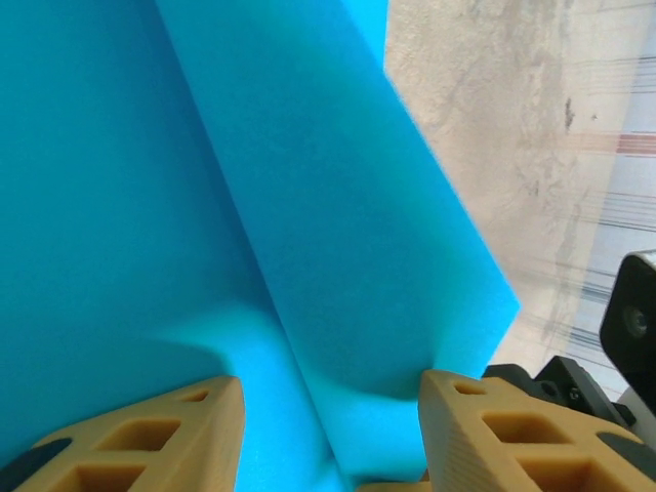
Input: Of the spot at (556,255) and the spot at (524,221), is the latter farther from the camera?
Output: nope
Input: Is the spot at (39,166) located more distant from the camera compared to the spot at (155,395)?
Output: nope
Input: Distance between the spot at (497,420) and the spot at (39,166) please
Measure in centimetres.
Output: 8.6 cm
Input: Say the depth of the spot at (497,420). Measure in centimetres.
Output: 7.1 cm
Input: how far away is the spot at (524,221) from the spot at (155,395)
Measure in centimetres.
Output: 25.2 cm
